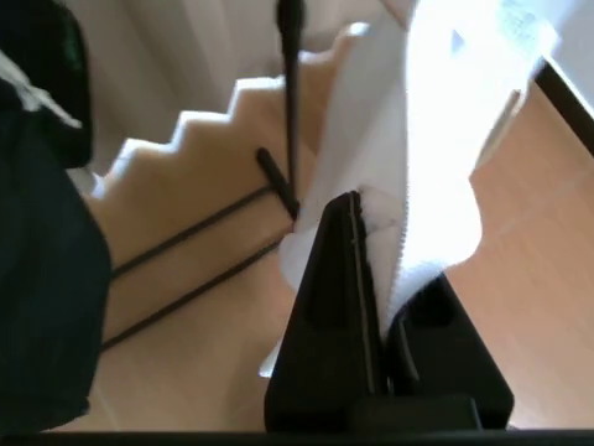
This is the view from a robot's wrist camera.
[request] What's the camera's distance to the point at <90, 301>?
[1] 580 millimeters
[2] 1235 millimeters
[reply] 1
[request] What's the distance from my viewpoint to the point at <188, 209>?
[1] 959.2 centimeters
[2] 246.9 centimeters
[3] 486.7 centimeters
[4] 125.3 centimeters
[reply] 4
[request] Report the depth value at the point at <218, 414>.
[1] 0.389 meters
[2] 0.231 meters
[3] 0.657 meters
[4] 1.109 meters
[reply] 4
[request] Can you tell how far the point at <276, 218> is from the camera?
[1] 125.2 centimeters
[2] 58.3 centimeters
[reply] 1
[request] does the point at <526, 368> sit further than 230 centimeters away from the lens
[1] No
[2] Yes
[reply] 1
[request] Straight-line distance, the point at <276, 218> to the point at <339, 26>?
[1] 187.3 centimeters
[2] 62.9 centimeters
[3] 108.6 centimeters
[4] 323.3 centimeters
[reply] 2
